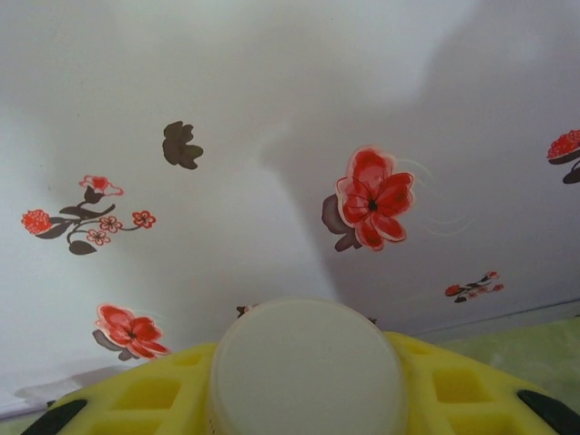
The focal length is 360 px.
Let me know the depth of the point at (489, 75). 26.3 centimeters
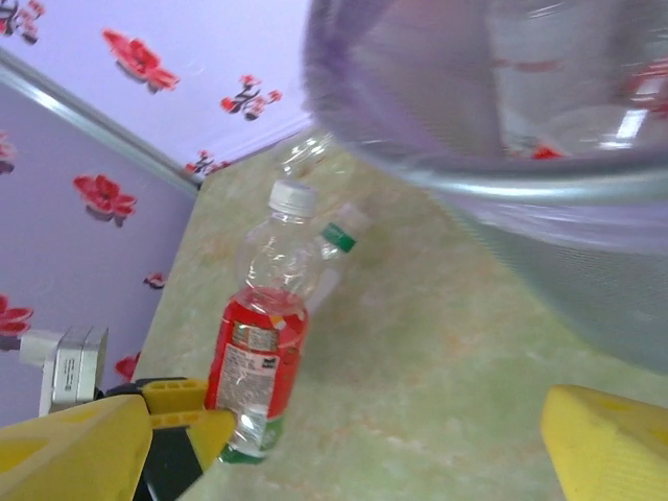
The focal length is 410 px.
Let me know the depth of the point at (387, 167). 11.2 centimeters
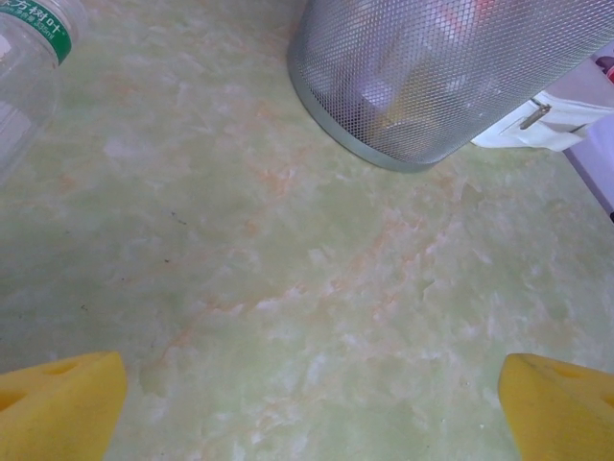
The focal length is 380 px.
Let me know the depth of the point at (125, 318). 21.7 centimeters
